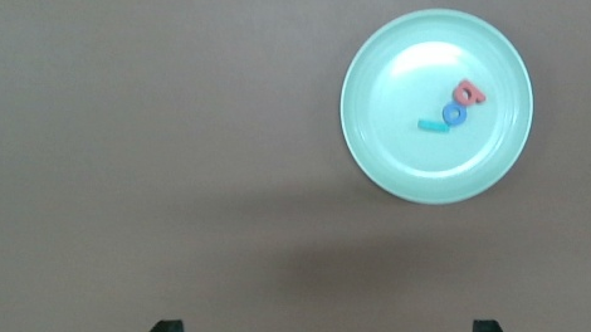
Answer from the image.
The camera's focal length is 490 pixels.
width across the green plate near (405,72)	0.20 m
